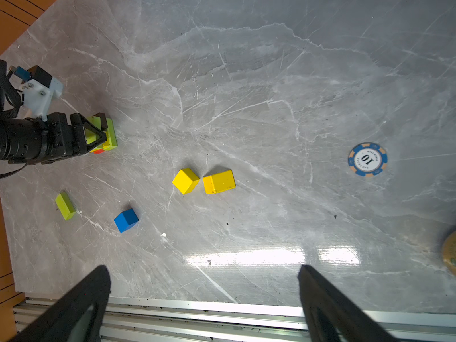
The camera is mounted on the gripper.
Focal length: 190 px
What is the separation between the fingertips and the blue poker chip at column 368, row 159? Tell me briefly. Something like 26.8 centimetres.
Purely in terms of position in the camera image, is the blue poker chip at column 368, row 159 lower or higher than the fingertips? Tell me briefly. The blue poker chip at column 368, row 159 is higher in the camera image.
